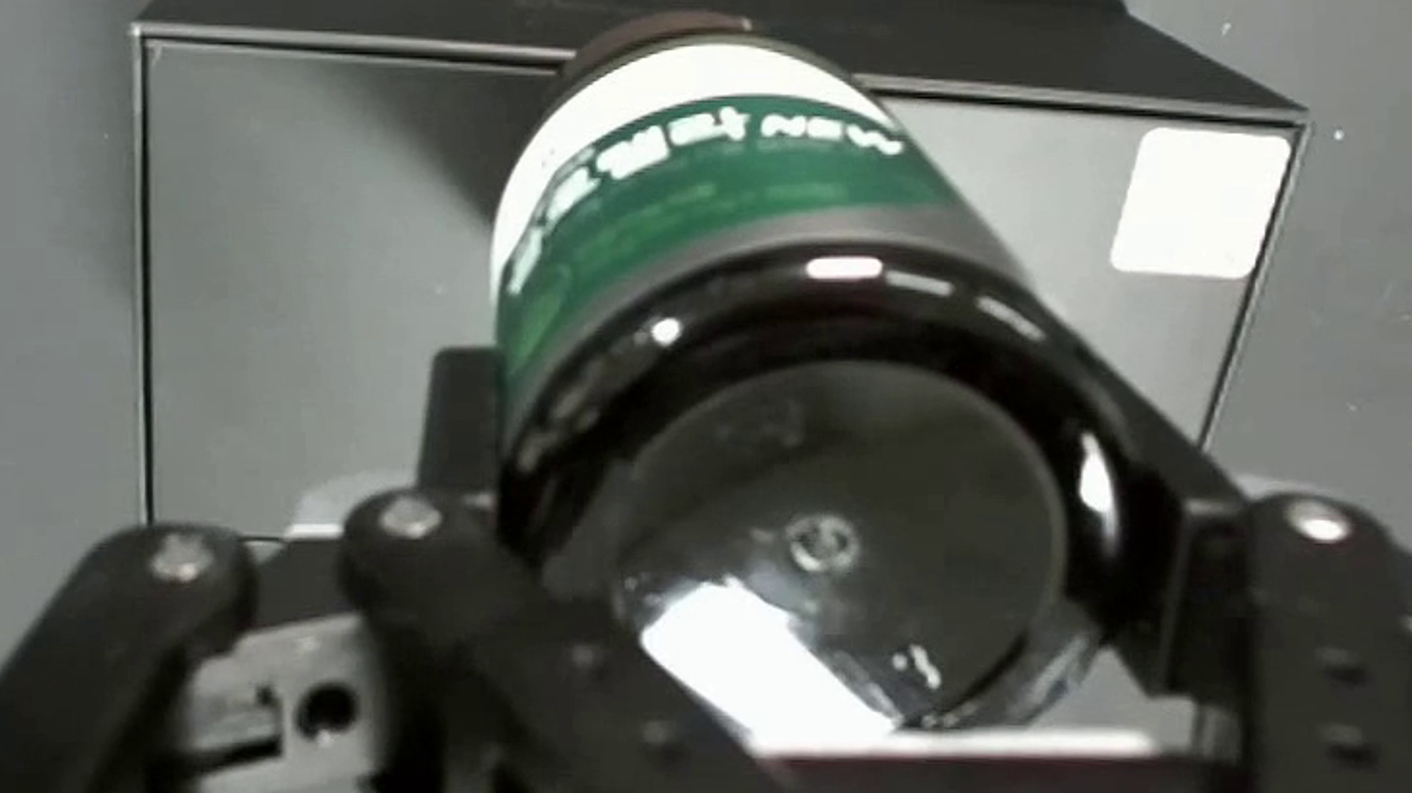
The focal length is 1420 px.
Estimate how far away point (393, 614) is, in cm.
11.0
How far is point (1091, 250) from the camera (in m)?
0.248
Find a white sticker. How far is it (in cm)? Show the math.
Pixel: (1211, 173)
Edges: (1126, 197), (1273, 209)
Size in the image = sqrt((1273 - 1126)^2 + (209 - 197)^2) = 147 px
Physical size: about 2.6 cm
Distance from the camera = focal length * physical size / size in the image = 1420 * 2.6 / 147 = 25.1 cm
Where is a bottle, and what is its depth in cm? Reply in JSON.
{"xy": [807, 434], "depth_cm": 12.7}
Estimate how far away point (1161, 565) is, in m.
0.135
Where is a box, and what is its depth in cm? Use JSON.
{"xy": [343, 72], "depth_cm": 23.1}
